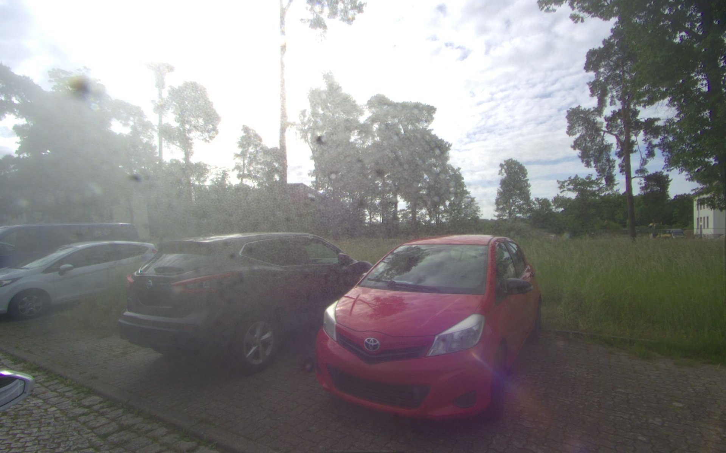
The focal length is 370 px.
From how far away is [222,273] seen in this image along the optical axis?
403 centimetres

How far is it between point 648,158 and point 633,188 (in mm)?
3996

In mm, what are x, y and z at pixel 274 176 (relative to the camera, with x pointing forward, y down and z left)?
(70211, -10308, 16766)

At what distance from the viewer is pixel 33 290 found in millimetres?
7547

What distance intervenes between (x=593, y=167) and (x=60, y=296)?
45.3 meters

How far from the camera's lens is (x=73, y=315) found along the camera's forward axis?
281 inches

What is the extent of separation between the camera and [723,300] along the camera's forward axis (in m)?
5.24

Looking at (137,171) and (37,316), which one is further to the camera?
(137,171)

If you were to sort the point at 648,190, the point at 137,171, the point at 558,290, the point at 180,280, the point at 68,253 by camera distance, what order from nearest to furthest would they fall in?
the point at 180,280, the point at 558,290, the point at 68,253, the point at 648,190, the point at 137,171

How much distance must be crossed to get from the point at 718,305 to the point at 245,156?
72882mm

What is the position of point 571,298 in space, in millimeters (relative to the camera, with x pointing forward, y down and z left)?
(6177, 1041, -3464)

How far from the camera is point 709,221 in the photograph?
74.5 m

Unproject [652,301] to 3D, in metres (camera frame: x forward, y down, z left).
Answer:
(5.51, 0.97, -4.30)

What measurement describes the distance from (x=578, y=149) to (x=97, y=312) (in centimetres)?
4545

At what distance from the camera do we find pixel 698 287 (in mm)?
5572

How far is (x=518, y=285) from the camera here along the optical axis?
11.6 feet

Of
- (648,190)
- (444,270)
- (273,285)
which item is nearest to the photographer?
(273,285)

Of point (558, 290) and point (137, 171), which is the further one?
point (137, 171)

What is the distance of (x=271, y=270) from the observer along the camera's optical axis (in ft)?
14.6

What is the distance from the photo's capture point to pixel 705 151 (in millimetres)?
21735

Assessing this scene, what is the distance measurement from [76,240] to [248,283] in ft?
24.4

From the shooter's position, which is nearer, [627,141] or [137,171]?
[627,141]

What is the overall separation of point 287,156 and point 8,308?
15.1 m
